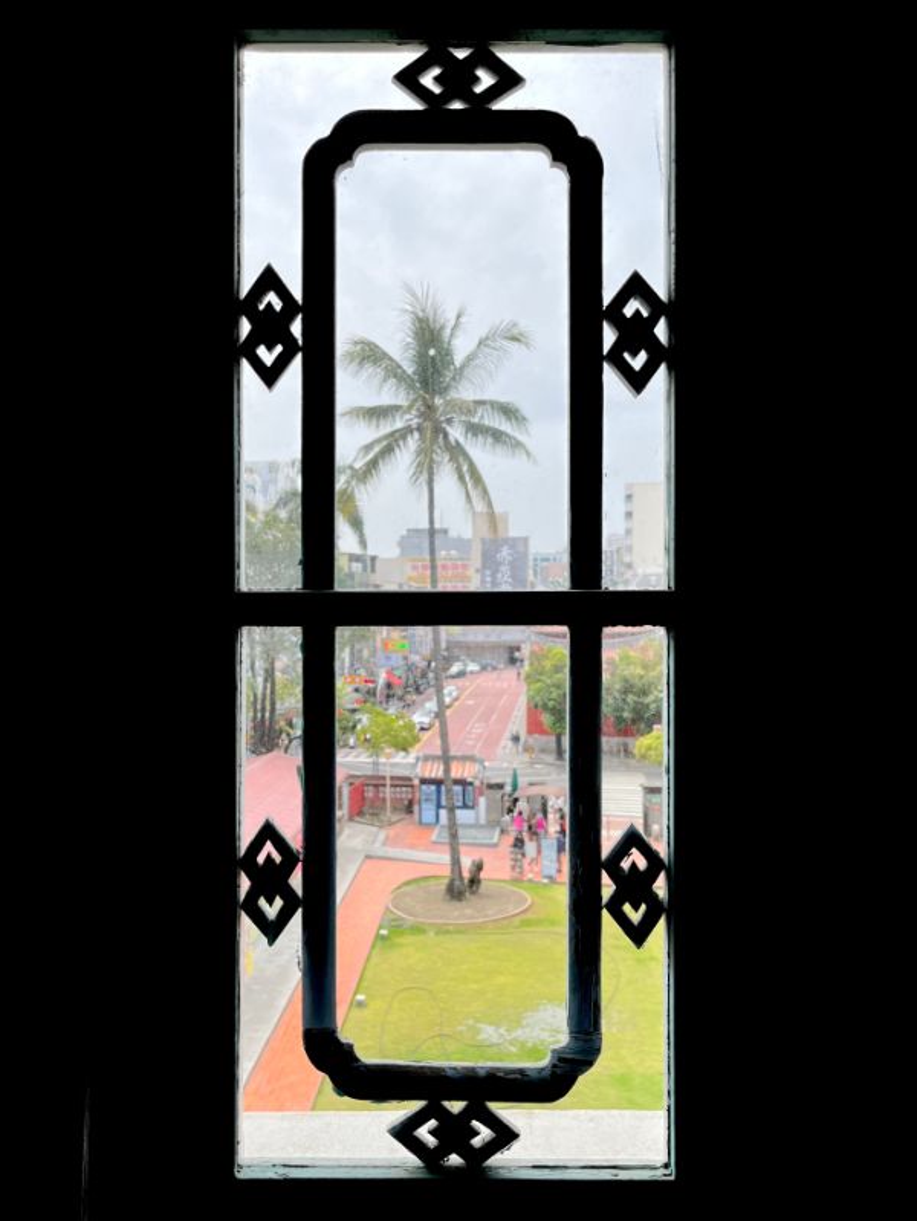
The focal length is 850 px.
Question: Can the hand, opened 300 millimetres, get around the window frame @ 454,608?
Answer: no

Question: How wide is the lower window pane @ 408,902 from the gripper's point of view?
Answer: 421 millimetres

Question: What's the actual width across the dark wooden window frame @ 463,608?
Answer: 435 millimetres

